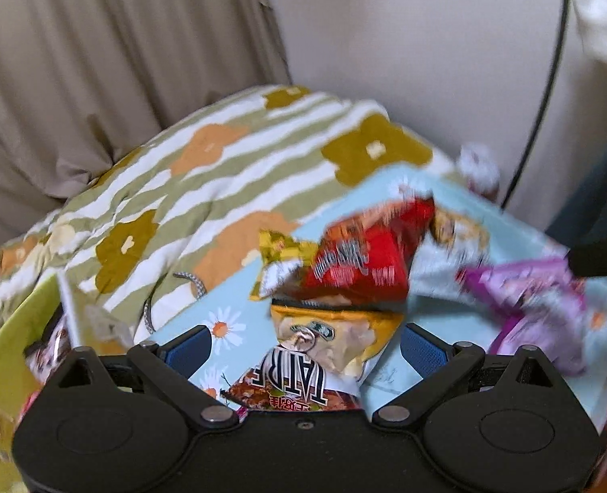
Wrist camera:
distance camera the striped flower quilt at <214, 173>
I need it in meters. 0.757m
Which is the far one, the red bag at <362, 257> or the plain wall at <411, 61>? the plain wall
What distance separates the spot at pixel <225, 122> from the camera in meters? 0.930m
